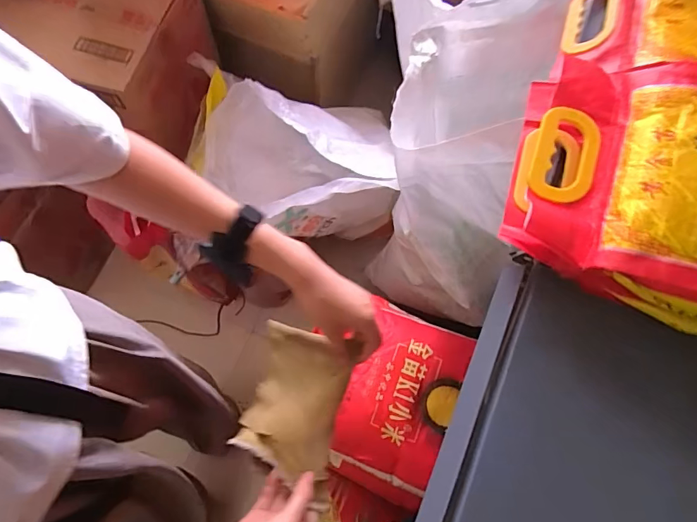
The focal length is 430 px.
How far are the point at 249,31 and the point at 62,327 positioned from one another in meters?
0.81

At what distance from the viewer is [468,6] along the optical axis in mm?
605

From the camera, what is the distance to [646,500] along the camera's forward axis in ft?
1.26

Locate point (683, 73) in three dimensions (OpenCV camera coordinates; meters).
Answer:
(0.303, -0.170, 0.392)

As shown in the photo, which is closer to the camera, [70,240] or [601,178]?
[601,178]

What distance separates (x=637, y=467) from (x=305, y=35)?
928 mm

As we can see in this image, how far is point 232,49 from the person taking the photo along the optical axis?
108.0cm

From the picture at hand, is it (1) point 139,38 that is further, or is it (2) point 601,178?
(1) point 139,38

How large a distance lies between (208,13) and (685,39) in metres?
0.92

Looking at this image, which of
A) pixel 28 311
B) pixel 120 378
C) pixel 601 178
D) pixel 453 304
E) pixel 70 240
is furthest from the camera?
pixel 70 240

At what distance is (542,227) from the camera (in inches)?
14.30

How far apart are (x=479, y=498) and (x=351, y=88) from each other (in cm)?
114.4

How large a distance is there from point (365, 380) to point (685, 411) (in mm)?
397

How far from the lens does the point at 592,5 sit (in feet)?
1.68

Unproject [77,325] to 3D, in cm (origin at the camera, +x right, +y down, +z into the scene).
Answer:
(-30.5, 7.3, 48.7)

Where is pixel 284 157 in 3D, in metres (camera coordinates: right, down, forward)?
(-0.155, -0.250, 1.046)

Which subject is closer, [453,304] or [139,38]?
[139,38]

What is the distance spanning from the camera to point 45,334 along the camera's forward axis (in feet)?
1.43

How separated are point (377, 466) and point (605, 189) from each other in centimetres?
50.0

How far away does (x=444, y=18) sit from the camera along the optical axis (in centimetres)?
60.7

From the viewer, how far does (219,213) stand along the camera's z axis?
390 mm

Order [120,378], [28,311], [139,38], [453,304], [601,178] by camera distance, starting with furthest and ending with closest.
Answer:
[453,304]
[139,38]
[120,378]
[28,311]
[601,178]

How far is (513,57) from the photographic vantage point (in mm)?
660
